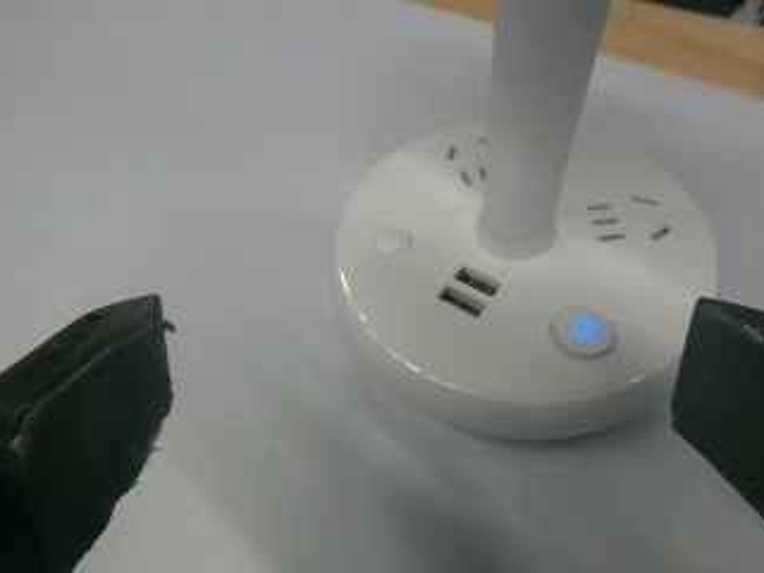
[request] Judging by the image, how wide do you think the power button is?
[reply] 16 millimetres
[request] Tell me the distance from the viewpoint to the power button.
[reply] 139 millimetres
